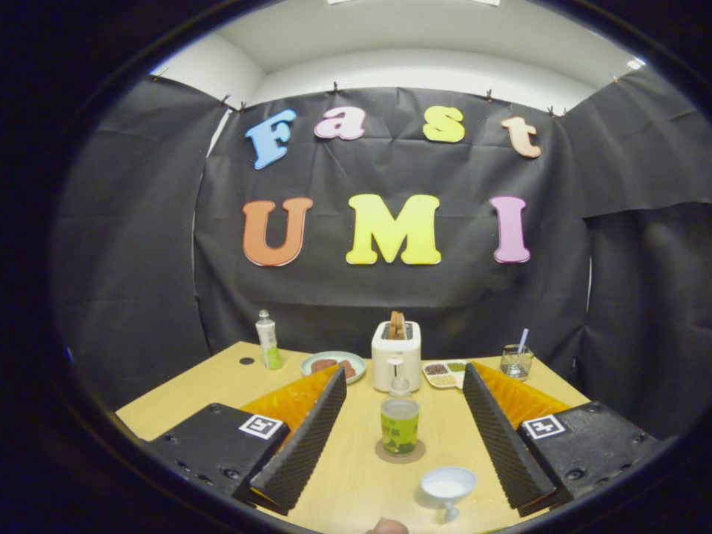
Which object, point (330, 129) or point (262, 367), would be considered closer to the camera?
point (262, 367)

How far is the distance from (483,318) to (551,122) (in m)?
1.231

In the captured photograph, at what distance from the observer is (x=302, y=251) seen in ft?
2.870

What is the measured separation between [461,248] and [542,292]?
1.319 feet

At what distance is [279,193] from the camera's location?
2.983 ft

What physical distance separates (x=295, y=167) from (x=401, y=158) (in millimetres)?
438

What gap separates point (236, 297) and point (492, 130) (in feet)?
4.514

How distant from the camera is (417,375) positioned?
526 mm

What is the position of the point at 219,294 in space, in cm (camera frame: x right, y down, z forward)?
(-60.1, 12.6, 90.9)

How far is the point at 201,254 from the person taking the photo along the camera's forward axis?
2.924 ft

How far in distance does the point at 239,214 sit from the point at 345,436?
965 mm

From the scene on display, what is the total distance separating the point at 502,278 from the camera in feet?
2.453

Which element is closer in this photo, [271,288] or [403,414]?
[403,414]

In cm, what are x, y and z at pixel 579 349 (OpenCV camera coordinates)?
(101.6, 45.4, 67.2)

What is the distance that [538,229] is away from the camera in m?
0.730

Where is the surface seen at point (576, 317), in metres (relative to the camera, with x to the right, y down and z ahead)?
(0.939, 0.257, 0.679)

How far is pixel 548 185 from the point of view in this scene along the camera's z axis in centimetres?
70.6

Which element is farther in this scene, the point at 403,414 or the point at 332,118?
the point at 332,118

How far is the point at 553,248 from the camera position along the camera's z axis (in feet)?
2.334

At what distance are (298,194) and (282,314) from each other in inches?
20.84

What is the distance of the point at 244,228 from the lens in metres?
0.914
